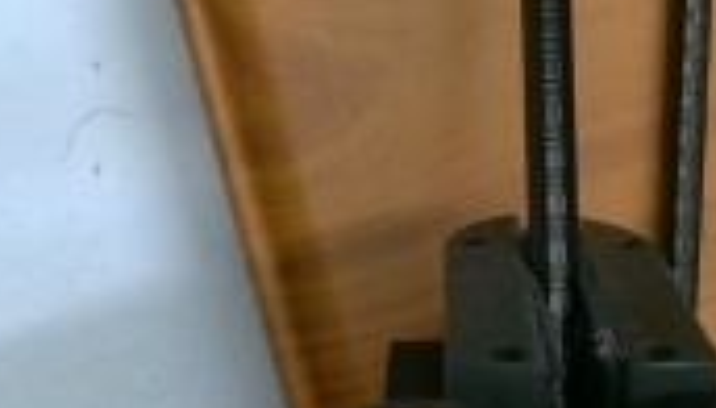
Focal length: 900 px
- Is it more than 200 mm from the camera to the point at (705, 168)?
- no
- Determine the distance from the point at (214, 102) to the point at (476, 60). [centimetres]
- 3 cm
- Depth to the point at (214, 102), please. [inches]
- 4 in
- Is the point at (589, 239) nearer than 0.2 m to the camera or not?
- yes
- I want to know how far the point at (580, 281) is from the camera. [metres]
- 0.09 m
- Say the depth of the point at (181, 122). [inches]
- 5 in
